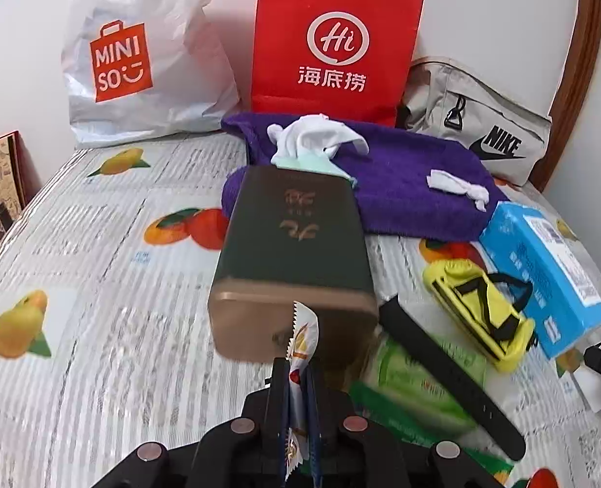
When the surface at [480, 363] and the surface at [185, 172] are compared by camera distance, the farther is the surface at [185, 172].
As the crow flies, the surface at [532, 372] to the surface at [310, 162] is 30 centimetres.
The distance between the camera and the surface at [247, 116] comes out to 36 centimetres.
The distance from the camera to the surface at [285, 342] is 15 centimetres.
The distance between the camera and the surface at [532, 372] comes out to 18 centimetres.
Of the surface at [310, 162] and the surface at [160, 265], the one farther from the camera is the surface at [310, 162].
